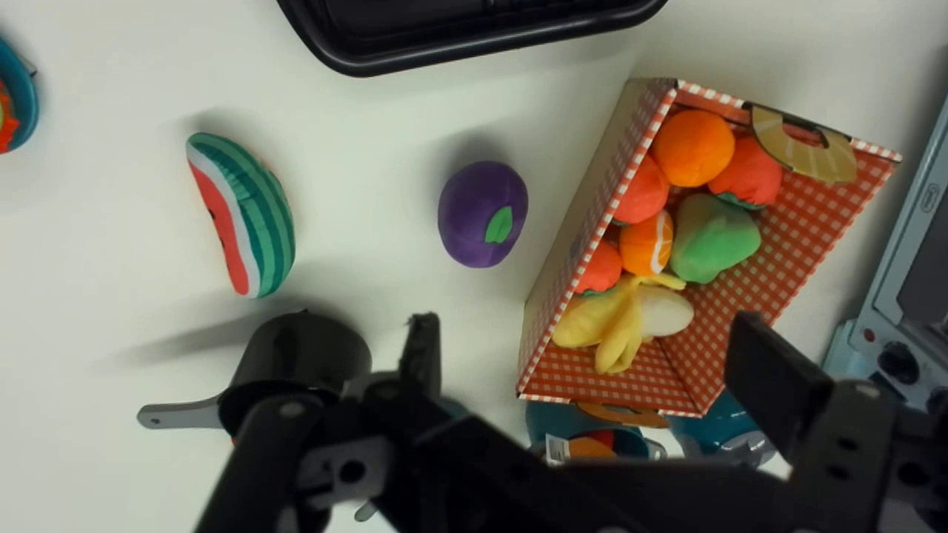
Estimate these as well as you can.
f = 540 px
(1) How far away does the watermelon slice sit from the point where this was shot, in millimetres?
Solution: Looks like 372 mm.
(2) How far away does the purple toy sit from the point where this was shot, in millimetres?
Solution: Looks like 367 mm.
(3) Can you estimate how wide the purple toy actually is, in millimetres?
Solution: It's about 63 mm across.
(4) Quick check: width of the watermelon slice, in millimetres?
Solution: Maybe 51 mm.
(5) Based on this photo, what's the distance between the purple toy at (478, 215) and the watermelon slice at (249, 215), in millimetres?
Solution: approx 157 mm
